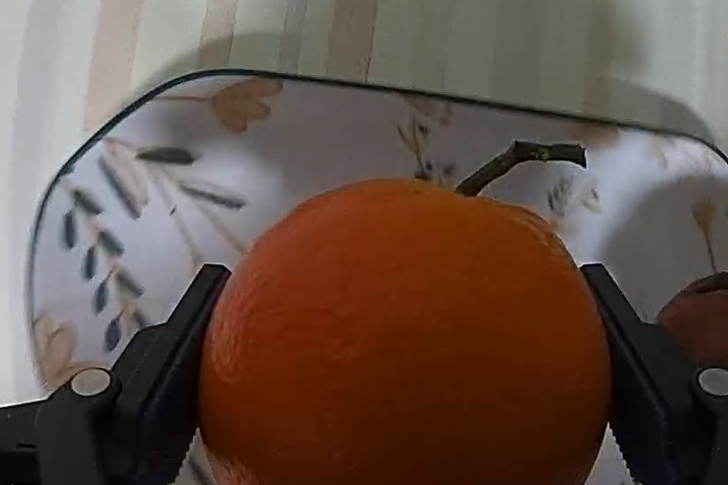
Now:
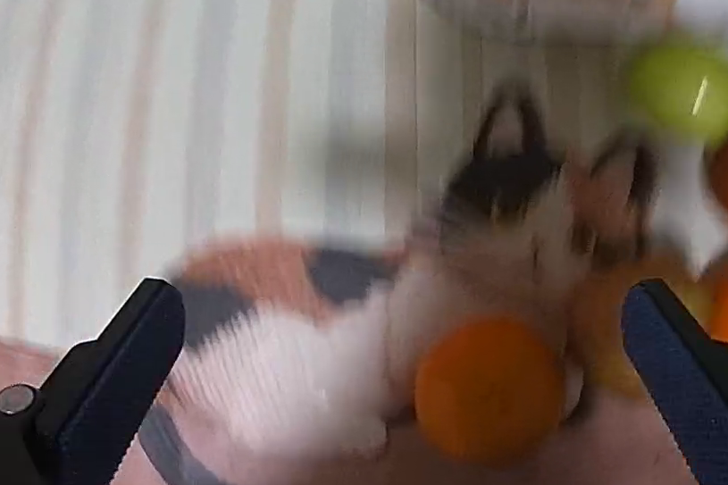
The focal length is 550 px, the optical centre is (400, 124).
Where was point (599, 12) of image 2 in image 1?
hidden
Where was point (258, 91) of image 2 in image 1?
out of view
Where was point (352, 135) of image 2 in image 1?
out of view
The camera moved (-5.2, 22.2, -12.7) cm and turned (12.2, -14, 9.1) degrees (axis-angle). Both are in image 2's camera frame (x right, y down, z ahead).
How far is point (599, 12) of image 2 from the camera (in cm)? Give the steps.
Match in image 1: hidden, so can't triangulate
Estimated depth ~ 26.9 cm
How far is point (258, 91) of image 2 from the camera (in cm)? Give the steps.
Match in image 1: out of view, so can't triangulate
Estimated depth ~ 27.6 cm
